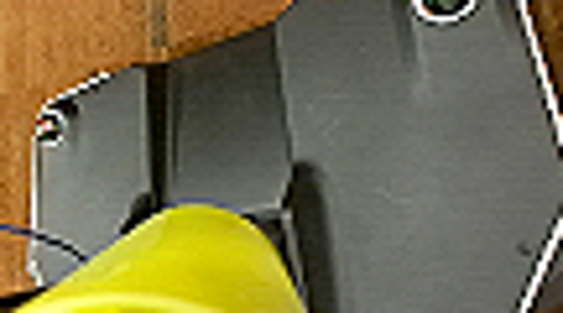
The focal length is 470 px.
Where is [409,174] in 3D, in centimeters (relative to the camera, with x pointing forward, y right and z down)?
(48.4, 12.4, 1.8)

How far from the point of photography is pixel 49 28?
103.6cm

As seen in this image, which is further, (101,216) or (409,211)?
(101,216)

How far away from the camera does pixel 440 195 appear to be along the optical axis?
0.471 m

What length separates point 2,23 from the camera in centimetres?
109.9

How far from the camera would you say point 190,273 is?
105 mm

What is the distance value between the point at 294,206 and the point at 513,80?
237mm

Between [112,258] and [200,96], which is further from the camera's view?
[200,96]

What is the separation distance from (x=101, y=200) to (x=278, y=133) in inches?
9.95

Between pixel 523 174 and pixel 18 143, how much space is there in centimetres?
104.7

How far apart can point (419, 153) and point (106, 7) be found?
77.5cm

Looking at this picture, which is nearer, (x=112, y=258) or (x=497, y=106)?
(x=112, y=258)

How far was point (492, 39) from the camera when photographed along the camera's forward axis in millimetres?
467

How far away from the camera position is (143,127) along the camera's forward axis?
581 mm

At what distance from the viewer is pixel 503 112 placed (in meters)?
0.460

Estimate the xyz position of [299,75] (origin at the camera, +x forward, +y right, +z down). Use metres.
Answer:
(0.535, 0.019, -0.092)

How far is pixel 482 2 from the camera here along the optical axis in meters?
0.467
